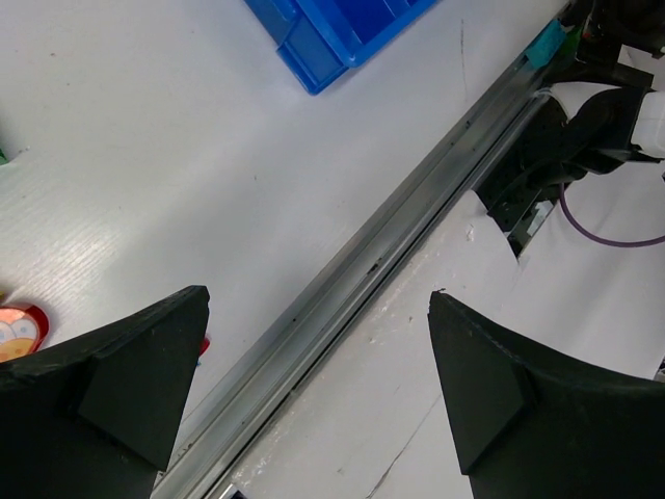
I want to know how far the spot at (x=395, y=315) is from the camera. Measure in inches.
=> 17.4 inches.
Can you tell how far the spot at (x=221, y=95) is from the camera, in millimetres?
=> Roughly 365 millimetres from the viewpoint.
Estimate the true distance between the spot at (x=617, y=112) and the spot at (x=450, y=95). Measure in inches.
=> Roughly 6.8 inches.
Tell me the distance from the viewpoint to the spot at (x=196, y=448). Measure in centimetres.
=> I'd say 36.6 centimetres.
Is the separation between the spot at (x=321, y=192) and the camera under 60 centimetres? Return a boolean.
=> true
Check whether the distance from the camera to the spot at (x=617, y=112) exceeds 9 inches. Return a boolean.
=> true
